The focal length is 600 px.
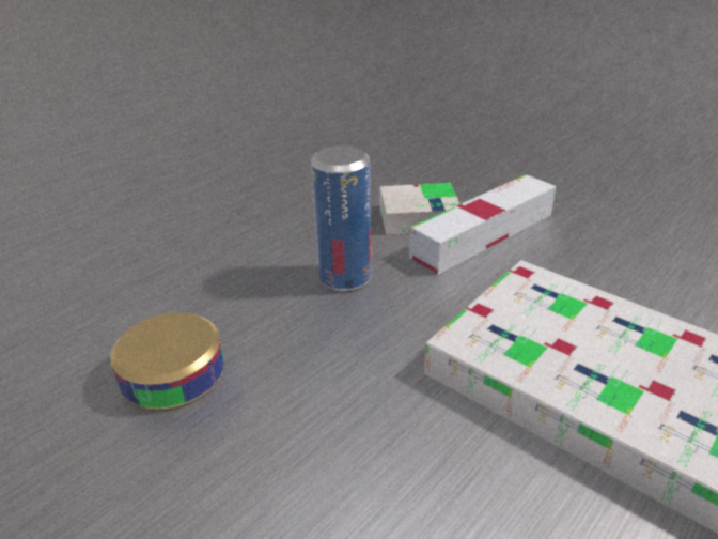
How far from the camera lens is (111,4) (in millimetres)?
1914

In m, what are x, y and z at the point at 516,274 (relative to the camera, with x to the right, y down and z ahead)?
(0.146, 0.004, 0.558)

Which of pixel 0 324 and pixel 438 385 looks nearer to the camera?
pixel 438 385

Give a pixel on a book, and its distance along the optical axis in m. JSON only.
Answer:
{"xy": [618, 387], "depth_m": 0.435}

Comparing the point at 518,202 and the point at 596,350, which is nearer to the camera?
the point at 596,350

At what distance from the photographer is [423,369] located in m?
0.503

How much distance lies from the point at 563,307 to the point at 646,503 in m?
0.171

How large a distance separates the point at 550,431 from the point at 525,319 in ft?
0.338

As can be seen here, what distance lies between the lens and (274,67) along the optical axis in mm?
1274

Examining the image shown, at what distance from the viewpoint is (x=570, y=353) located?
466 millimetres

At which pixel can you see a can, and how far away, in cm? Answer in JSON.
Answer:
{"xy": [342, 216], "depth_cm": 54.7}

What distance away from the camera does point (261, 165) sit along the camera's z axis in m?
0.857

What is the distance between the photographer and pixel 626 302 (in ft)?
1.702

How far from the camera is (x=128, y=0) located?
1.971 metres

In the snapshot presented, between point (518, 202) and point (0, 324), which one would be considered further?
point (518, 202)

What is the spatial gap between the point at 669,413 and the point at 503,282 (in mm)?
179

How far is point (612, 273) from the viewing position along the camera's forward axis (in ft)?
2.014

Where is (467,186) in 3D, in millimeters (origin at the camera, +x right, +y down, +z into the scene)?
(142, -108, 786)

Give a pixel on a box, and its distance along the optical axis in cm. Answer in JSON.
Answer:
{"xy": [480, 224], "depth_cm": 62.8}

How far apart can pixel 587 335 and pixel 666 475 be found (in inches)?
5.08
